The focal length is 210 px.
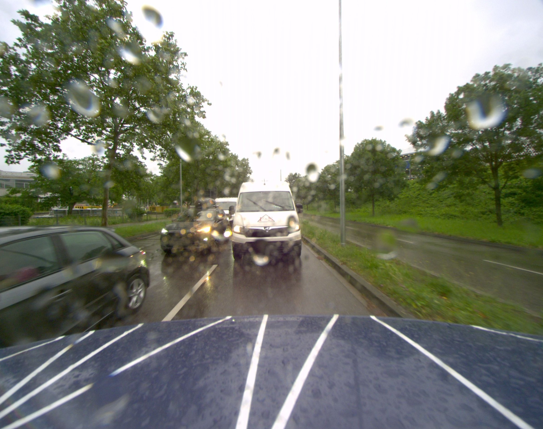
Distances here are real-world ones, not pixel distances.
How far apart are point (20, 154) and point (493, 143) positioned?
23.1m

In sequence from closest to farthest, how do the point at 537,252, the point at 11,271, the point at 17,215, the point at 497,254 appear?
the point at 11,271
the point at 537,252
the point at 497,254
the point at 17,215

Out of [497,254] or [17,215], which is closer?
[497,254]

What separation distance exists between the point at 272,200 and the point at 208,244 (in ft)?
8.93

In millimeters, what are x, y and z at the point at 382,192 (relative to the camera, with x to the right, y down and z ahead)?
(13180, -2640, 25119)

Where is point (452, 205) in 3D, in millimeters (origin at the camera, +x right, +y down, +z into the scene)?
(18611, -981, 22003)

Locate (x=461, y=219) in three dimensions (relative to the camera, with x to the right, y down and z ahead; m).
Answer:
(15.75, 0.43, 17.80)

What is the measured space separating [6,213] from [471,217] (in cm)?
3445

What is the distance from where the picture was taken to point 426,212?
74.5 feet

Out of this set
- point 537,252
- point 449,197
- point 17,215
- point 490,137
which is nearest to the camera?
point 537,252

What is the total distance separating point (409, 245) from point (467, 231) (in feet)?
15.1

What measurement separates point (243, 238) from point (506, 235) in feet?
42.3

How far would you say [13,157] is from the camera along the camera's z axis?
368 inches

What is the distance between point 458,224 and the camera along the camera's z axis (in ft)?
49.8

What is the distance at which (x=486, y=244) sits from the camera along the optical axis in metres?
9.62

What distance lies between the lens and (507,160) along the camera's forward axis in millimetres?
13082

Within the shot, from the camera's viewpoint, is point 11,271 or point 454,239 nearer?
point 11,271

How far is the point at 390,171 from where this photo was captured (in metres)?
26.6

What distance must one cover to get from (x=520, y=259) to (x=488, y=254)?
1.09 m

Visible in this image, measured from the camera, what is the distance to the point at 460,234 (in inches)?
440

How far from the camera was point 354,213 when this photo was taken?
34.7 m

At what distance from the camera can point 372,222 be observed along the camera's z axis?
19843 mm

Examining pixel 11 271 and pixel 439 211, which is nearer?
pixel 11 271
